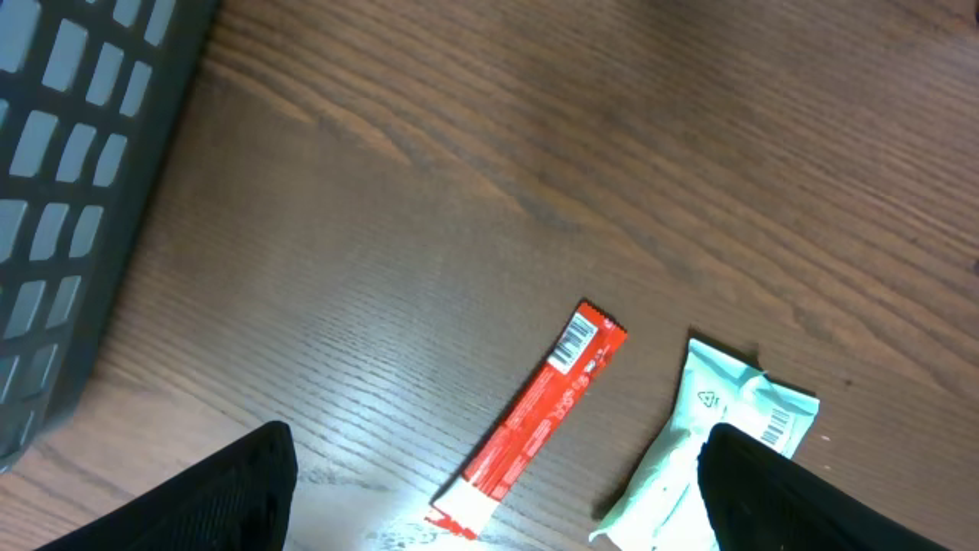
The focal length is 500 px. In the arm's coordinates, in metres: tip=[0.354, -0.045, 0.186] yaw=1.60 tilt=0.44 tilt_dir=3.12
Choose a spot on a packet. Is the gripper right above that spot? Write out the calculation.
Packet: at (658, 521)
Where the gripper would land: (482, 327)
Gap right in the image ≈ 0.097 m
Gap up in the image ≈ -0.103 m
Image right, in the arm's axes = (cos(yaw), sin(yaw)) = (cos(1.60), sin(1.60)) = (-0.029, 1.000)
Image up, in the arm's axes = (-sin(yaw), cos(yaw)) = (-1.000, -0.029)
Move = gap right × image right + gap up × image up = 0.097 × (-0.029, 1.000) + (-0.103) × (-1.000, -0.029) = (0.100, 0.100) m
Target = tip + move = (0.354, -0.045) + (0.100, 0.100) = (0.454, 0.055) m
Distance to move = √(0.100² + 0.100²) = 0.141 m
Lined up (within 0.02 m)? 0.141 ≥ 0.02, so no
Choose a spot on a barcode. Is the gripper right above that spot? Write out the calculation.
Barcode: at (578, 334)
Where the gripper would land: (482, 327)
Gap right in the image ≈ 0.055 m
Gap up in the image ≈ -0.003 m
Image right, in the arm's axes = (cos(yaw), sin(yaw)) = (cos(1.60), sin(1.60)) = (-0.029, 1.000)
Image up, in the arm's axes = (-sin(yaw), cos(yaw)) = (-1.000, -0.029)
Move = gap right × image right + gap up × image up = 0.055 × (-0.029, 1.000) + (-0.003) × (-1.000, -0.029) = (0.001, 0.055) m
Target = tip + move = (0.354, -0.045) + (0.001, 0.055) = (0.355, 0.010) m
Distance to move = √(0.001² + 0.055²) = 0.055 m
Lined up (within 0.02 m)? 0.055 ≥ 0.02, so no
